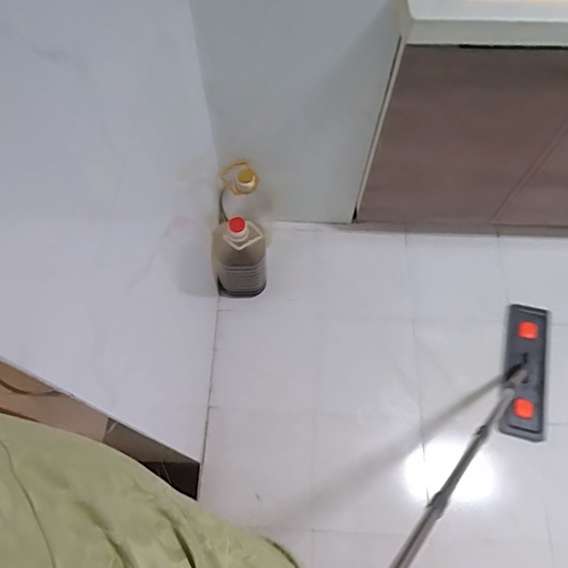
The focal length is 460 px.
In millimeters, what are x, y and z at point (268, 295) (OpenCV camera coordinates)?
(-51, 39, 1532)

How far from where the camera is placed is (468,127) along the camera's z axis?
1182 millimetres

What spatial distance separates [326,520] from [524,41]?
1183 millimetres

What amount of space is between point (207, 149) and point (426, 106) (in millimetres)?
550

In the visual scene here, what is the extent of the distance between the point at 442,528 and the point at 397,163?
1.000 m

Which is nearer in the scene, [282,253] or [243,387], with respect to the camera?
[243,387]

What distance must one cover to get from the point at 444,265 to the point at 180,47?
110.9cm

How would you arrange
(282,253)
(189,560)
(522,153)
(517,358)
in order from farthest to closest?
(282,253), (517,358), (522,153), (189,560)

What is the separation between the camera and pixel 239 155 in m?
1.284

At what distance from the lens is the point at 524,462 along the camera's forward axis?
127.2cm

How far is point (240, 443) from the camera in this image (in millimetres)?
1319

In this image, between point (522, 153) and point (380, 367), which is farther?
point (380, 367)

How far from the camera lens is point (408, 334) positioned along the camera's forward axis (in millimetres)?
1542

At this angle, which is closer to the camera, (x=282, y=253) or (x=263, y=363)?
(x=263, y=363)

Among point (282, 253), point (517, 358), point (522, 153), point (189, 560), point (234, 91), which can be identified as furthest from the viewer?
point (282, 253)

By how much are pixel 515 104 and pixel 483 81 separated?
11.3 cm

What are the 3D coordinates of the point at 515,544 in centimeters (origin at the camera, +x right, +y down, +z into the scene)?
(59.2, 67.0, 118.4)

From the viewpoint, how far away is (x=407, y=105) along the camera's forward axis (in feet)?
3.692

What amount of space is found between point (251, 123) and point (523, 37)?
24.20 inches

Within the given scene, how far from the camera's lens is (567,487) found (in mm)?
1240

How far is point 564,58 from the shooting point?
0.955m

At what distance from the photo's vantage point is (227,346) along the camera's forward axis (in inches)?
56.44

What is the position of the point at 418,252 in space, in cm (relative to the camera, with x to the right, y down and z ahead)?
(46.2, -10.8, 161.6)
